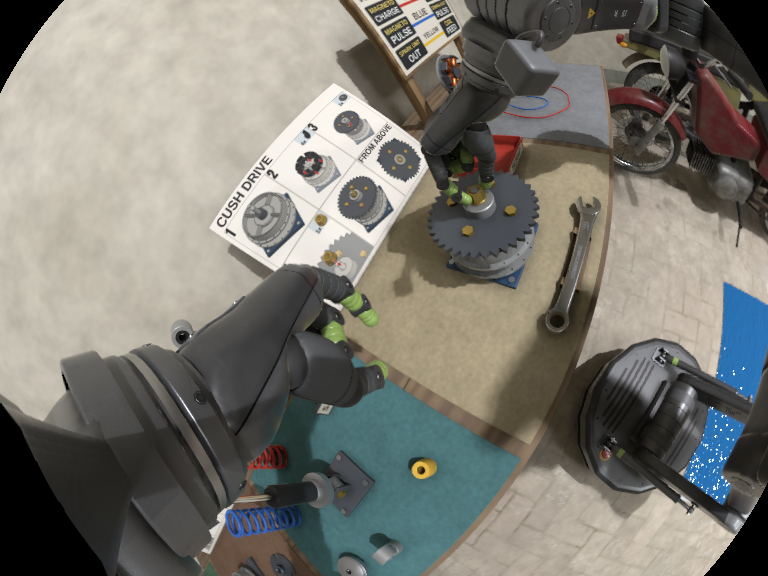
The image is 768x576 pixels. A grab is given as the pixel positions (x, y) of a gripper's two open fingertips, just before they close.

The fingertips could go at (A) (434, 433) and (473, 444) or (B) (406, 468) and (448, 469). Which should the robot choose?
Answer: B

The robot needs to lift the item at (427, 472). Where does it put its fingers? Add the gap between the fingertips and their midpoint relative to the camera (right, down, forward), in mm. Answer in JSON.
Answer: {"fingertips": [[419, 453], [434, 482]], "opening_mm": 47, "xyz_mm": [57, 238, 284]}

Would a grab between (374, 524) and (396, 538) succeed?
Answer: No

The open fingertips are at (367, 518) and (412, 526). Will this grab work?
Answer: No

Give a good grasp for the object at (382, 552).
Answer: [[381, 540], [402, 558]]

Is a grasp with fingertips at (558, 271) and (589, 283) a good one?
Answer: Yes

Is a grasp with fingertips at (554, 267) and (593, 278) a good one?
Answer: Yes

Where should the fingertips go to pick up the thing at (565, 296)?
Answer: [[564, 257], [590, 264]]

